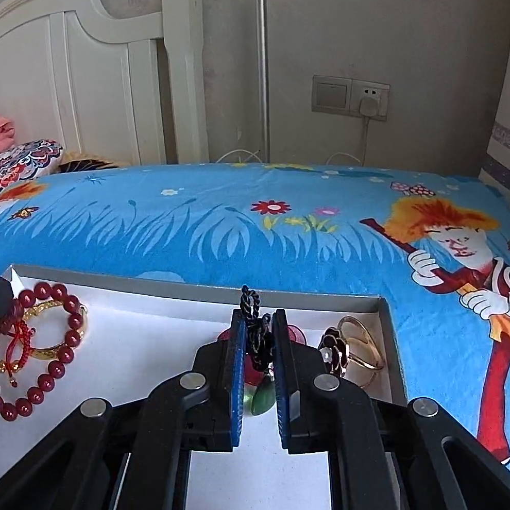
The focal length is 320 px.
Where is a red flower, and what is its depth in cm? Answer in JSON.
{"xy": [267, 206], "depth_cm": 33.5}
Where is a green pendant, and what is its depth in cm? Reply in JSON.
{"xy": [264, 396], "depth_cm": 14.3}
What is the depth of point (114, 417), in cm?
6.1
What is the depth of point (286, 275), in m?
0.246
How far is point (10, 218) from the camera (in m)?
0.333
